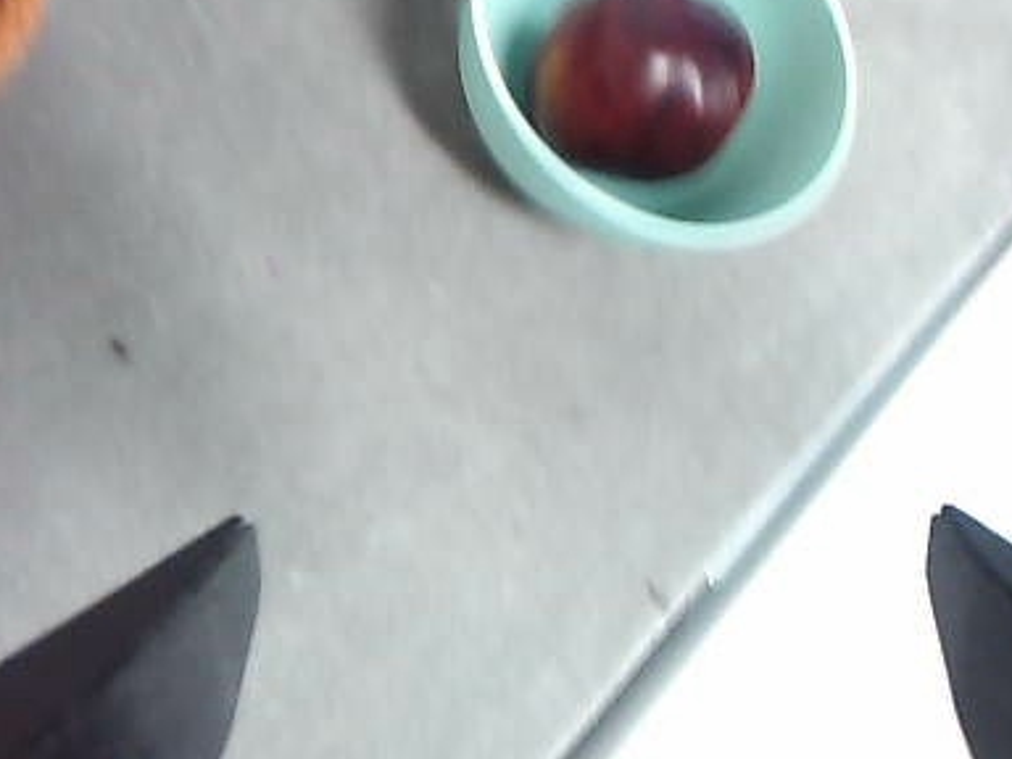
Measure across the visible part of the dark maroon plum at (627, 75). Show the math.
True span ≈ 5.9 cm
Edge pixels: (540, 54), (744, 105)
Span in pixels = √((744 - 540)² + (105 - 54)²) = 210 px
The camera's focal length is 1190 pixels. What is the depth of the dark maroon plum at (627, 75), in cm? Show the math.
Depth = focal length · true span / span in pixels = 1190 · 5.9 / 210 = 33.4 cm
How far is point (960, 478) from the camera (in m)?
0.395
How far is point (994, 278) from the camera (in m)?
0.428
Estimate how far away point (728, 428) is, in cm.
36.4
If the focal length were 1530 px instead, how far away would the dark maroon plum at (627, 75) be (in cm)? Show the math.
Depth = focal length · true span / span in pixels = 1530 · 5.9 / 210 = 43.0 cm
